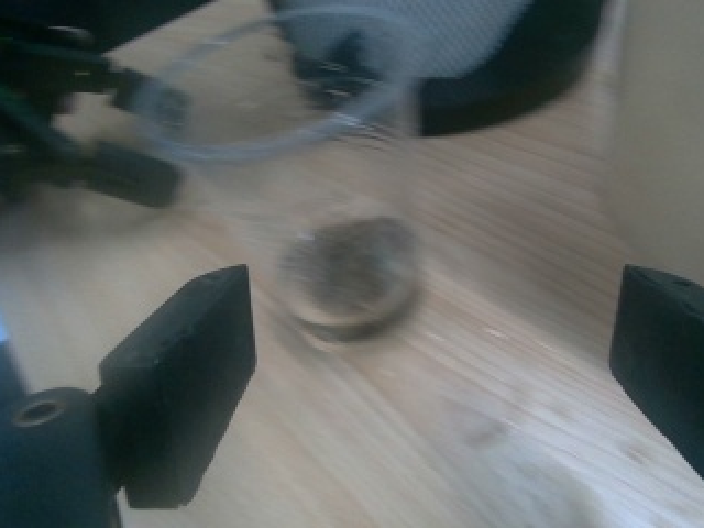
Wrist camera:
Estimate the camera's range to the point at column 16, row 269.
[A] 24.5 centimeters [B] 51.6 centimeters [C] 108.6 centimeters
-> A
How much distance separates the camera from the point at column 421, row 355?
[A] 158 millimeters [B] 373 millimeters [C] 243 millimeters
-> A
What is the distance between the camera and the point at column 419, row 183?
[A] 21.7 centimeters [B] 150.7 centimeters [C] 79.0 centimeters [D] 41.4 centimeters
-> A
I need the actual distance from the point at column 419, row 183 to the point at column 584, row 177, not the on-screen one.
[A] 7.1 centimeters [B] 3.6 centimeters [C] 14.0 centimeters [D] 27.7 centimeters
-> A
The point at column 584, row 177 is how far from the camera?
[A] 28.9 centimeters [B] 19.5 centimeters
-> B
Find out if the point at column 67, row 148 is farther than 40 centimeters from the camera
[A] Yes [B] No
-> B
